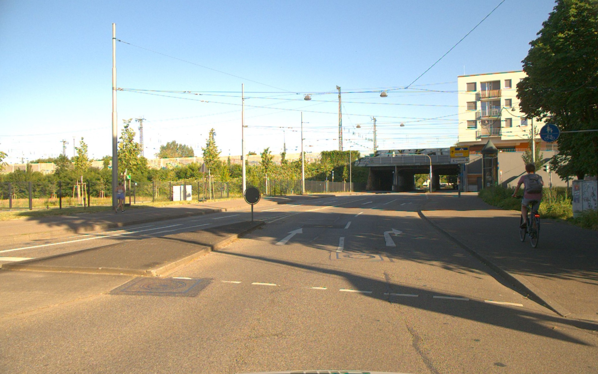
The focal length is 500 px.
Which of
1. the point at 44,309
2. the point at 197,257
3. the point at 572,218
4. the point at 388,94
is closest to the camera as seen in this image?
the point at 44,309

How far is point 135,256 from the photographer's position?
1045 centimetres

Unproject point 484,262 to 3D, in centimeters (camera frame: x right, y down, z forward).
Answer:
(374, 155, 1040)

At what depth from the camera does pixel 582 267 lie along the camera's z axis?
347 inches

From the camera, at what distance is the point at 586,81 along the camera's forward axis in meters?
29.9

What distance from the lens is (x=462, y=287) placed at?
25.5 ft

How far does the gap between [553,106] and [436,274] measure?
2785 centimetres

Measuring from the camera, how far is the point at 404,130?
208 ft

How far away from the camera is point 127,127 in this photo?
33143 mm

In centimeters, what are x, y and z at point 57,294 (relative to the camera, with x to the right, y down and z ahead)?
(-345, 146, 702)

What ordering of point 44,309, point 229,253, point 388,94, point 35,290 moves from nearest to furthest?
point 44,309 < point 35,290 < point 229,253 < point 388,94

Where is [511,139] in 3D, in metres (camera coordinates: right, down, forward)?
(31.74, -6.41, 76.79)

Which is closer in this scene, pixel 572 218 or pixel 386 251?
pixel 386 251

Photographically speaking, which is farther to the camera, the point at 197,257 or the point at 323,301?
the point at 197,257

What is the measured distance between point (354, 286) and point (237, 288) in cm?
179

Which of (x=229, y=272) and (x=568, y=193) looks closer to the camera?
(x=229, y=272)

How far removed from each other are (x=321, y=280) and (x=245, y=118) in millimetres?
40237

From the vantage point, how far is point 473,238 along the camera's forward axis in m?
13.8

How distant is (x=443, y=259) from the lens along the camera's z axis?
10676mm

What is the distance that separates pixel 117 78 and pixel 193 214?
8.81 meters

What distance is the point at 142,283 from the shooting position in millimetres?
7880

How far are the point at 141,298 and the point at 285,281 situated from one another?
2.26 meters

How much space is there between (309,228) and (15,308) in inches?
512
